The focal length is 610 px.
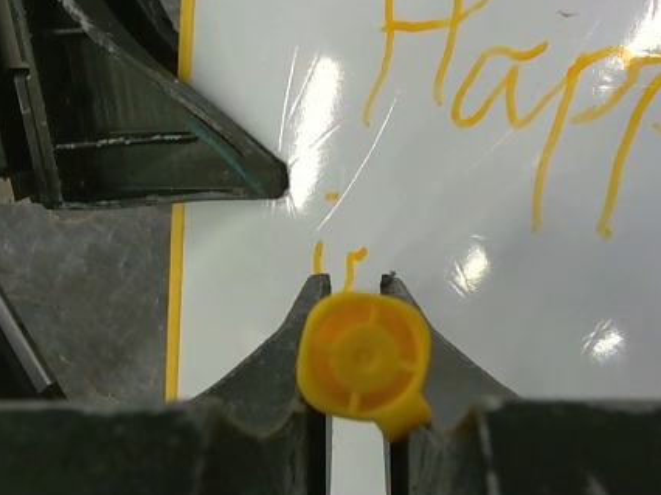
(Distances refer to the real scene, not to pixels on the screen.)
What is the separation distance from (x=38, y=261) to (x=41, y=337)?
0.06m

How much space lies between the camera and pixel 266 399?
0.266ft

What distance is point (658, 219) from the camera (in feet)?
0.55

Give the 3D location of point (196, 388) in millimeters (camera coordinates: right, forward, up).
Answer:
(-57, 264, -60)

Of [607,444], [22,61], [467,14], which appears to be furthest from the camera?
[22,61]

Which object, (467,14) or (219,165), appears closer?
(467,14)

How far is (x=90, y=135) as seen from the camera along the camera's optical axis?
0.23m

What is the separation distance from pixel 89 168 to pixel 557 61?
0.17 meters

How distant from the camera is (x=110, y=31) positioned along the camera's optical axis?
0.21m

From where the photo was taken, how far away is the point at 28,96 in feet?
0.70

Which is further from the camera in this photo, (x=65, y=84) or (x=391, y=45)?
(x=65, y=84)

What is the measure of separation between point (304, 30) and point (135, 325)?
0.795ft

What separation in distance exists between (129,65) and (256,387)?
16.1cm

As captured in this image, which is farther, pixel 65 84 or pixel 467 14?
pixel 65 84

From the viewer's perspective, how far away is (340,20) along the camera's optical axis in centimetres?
19.9

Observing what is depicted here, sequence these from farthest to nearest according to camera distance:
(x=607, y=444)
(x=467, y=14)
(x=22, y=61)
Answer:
1. (x=22, y=61)
2. (x=467, y=14)
3. (x=607, y=444)

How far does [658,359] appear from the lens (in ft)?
0.57

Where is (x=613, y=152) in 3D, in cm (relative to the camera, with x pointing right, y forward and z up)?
(8.2, 16.9, 2.7)

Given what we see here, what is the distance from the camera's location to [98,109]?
8.73 inches

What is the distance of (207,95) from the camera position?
23.0 cm

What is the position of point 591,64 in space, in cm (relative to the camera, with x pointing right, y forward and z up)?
(7.5, 16.7, 5.2)

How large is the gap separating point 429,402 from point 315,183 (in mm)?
147

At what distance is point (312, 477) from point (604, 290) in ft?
0.44
